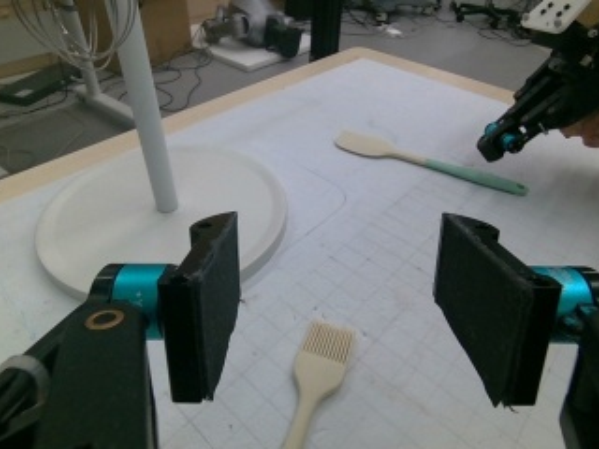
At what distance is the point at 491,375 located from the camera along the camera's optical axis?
0.256ft

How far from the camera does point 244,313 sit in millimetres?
286

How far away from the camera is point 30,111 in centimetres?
186.0

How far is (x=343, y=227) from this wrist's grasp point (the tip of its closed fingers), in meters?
0.247

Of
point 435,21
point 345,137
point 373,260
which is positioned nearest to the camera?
point 373,260

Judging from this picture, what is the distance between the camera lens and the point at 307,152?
451mm

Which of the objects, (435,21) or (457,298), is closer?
(457,298)

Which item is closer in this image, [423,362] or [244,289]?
[423,362]

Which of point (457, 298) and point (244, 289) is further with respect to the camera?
point (244, 289)

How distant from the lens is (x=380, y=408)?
23.8cm

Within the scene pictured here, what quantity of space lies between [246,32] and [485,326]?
2674 mm

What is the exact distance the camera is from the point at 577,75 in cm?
34.8

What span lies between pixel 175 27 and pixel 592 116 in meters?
2.489

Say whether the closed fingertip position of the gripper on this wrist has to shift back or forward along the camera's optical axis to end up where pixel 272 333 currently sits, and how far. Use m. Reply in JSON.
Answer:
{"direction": "forward", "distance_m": 0.161}

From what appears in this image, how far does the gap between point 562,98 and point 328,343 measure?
30.0 centimetres

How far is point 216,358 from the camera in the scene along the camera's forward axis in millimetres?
83

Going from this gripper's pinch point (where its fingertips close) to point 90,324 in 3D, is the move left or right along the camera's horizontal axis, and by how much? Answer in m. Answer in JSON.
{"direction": "left", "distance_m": 0.043}

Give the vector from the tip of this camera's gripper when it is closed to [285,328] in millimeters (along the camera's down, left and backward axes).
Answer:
(64, 19, -164)

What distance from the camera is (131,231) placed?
329mm

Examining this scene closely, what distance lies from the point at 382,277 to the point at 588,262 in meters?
0.179

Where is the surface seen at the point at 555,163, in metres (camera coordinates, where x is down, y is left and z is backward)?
(-0.068, -0.288, -0.454)

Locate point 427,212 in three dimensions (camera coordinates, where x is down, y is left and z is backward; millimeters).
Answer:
(-11, -119, -378)

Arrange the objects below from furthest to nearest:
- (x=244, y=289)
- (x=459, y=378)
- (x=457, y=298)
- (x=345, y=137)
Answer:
(x=345, y=137) > (x=244, y=289) > (x=459, y=378) > (x=457, y=298)

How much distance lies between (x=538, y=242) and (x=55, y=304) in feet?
1.278

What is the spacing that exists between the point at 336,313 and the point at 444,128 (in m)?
0.327

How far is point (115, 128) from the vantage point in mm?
1769

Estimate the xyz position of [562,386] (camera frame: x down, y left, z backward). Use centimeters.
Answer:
(10.2, -16.5, -25.3)
